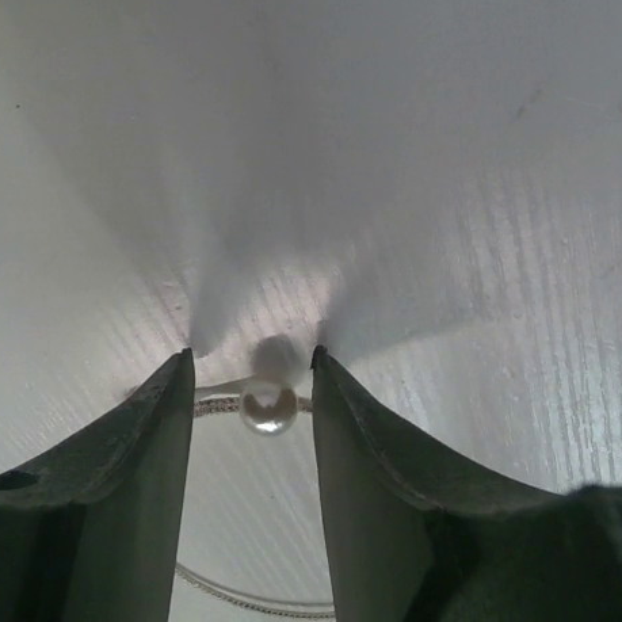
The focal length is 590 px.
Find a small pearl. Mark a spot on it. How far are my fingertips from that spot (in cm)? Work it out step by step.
Where the fingertips would meet: at (252, 363), depth ~ 14.9 cm
Small pearl: at (267, 408), depth ~ 15.9 cm
Forward = object depth - fingertip depth = 15.9 - 14.9 = 1.0 cm
Right of the fingertips ~ 0.4 cm
Down from the fingertips ~ 1.3 cm
Total distance = sqrt(forward**2 + right**2 + down**2) = sqrt(1.0**2 + 0.4**2 + 1.3**2) = 1.7 cm
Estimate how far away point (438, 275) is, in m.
0.130
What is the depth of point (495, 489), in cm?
7.0
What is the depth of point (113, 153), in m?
0.126
